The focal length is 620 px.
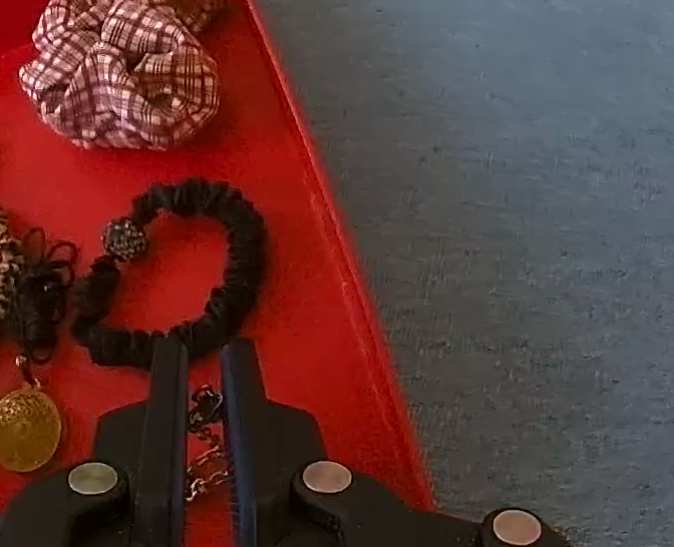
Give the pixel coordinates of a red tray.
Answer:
[299,146]

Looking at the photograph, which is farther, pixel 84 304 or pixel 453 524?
pixel 84 304

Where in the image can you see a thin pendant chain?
(207, 430)

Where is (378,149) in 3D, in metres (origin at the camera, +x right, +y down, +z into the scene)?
(0.013, -0.037, 0.186)

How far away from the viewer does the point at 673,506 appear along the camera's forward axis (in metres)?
0.130

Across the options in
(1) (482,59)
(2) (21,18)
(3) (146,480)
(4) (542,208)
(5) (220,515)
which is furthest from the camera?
(2) (21,18)

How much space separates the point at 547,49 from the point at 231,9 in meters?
0.116

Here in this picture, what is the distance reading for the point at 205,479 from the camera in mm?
148

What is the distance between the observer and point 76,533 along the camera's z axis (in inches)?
2.73

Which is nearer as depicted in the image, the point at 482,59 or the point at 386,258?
the point at 386,258

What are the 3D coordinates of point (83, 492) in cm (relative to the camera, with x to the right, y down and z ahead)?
(-3.2, 3.0, 7.4)

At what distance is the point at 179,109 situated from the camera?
0.169 metres

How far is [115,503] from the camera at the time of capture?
75 mm

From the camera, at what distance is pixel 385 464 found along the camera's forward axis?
5.68 inches

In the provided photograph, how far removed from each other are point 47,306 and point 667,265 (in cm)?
17.9

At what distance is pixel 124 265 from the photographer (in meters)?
0.176

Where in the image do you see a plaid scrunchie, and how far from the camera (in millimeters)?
(125, 51), 174 millimeters

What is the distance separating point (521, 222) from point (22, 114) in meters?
0.184

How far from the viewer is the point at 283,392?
0.156 meters

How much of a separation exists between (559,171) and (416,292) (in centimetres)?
5.6
